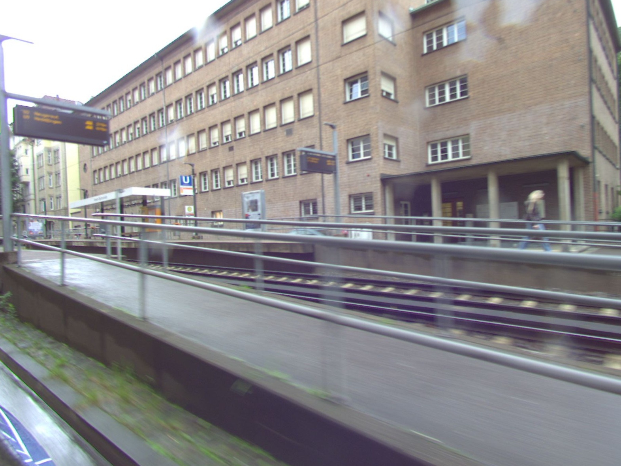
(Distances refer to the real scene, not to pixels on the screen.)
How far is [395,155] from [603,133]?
12.5 m

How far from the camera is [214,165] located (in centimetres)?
3182

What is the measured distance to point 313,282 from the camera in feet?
38.2

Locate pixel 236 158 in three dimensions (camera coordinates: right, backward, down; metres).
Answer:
(-5.58, -29.85, -5.46)

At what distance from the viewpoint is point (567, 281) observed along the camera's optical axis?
839 centimetres

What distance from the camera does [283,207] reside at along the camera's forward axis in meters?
26.4

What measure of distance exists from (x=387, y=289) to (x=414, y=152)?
16.0 metres

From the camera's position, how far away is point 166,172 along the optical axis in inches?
1466

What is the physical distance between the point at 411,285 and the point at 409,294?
1.37 ft

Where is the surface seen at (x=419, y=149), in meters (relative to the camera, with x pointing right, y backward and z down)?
(6.87, -24.57, -5.10)

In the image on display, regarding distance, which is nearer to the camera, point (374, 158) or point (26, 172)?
point (374, 158)

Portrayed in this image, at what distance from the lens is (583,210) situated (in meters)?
18.4

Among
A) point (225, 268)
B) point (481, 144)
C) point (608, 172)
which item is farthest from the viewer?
point (608, 172)

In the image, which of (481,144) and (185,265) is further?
(481,144)

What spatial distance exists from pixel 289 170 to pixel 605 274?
2061cm

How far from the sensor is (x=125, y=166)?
43.7 metres

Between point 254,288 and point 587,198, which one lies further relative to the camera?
point 587,198

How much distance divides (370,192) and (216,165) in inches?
589

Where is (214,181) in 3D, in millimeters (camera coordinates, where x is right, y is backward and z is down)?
(-7817, -32466, -4106)

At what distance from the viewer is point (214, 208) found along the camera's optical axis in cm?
3192

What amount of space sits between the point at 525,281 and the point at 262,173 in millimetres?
21269

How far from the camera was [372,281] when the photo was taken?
10494 mm

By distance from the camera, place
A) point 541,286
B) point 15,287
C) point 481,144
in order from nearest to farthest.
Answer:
point 15,287 < point 541,286 < point 481,144
